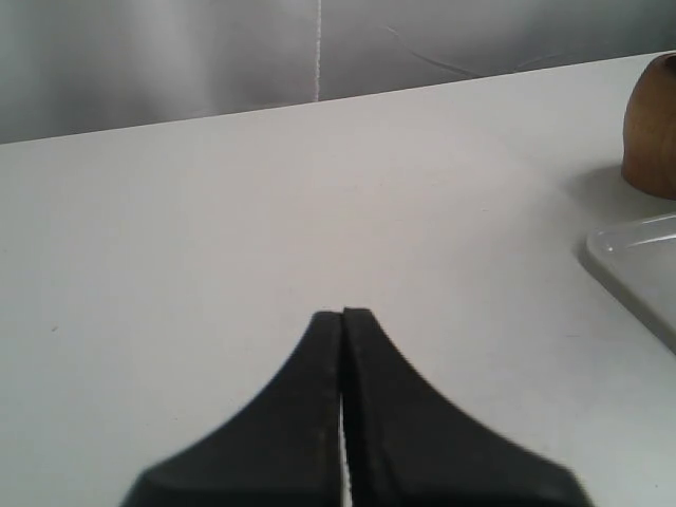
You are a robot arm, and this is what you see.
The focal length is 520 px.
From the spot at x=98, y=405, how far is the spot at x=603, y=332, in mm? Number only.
349
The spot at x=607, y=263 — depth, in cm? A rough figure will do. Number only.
38
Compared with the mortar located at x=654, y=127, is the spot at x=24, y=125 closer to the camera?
No
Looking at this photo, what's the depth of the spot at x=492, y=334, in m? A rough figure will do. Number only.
0.34
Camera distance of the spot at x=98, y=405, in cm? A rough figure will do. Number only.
37
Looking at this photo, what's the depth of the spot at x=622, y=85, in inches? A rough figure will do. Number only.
24
